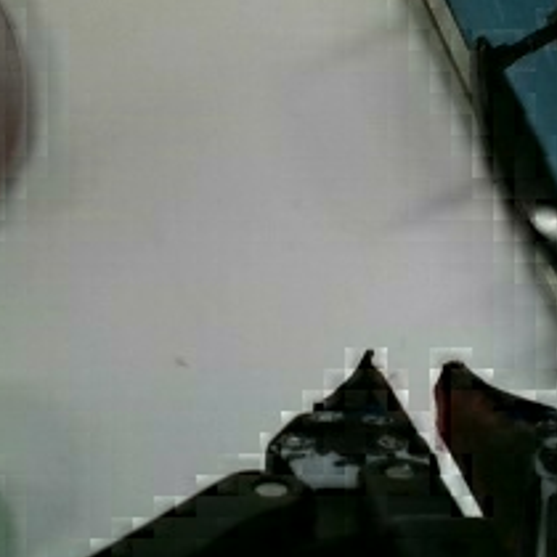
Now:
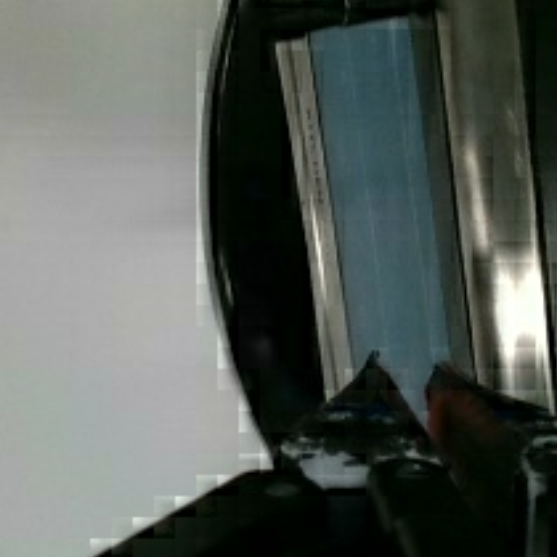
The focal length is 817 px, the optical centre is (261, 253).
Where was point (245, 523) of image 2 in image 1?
on the gripper
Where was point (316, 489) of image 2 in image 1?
on the gripper
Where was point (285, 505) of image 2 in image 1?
on the gripper
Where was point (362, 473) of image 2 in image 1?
on the gripper
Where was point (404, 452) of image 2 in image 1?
on the gripper
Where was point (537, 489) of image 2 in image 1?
on the gripper
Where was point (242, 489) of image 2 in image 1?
on the gripper
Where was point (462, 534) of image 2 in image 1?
on the gripper
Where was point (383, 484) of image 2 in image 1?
on the gripper
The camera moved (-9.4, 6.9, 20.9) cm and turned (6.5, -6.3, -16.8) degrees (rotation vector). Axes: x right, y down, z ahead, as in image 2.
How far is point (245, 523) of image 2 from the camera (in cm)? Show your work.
Same point in image 1: it moves with the camera, so can't triangulate
Depth ≈ 9.8 cm
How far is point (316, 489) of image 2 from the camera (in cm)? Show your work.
Same point in image 1: it moves with the camera, so can't triangulate
Depth ≈ 10.8 cm
